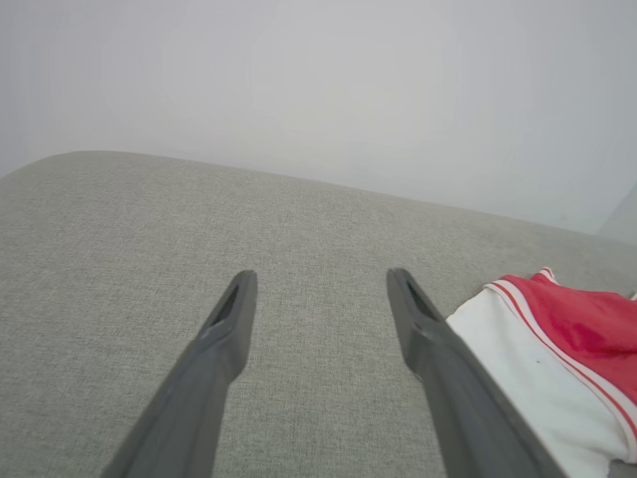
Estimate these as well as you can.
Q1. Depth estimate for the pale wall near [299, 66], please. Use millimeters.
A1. 500

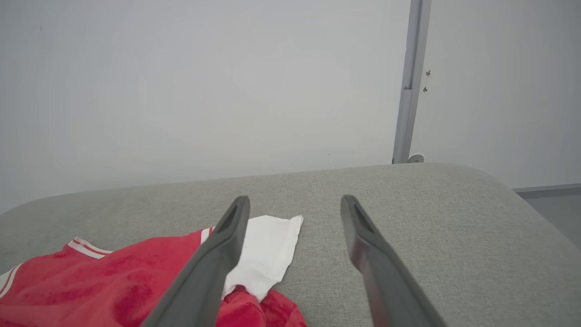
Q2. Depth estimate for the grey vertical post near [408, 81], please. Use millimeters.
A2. 560

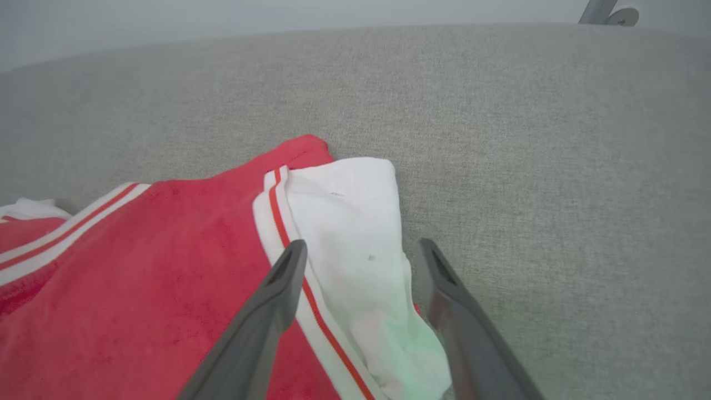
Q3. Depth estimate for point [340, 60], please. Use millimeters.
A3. 258

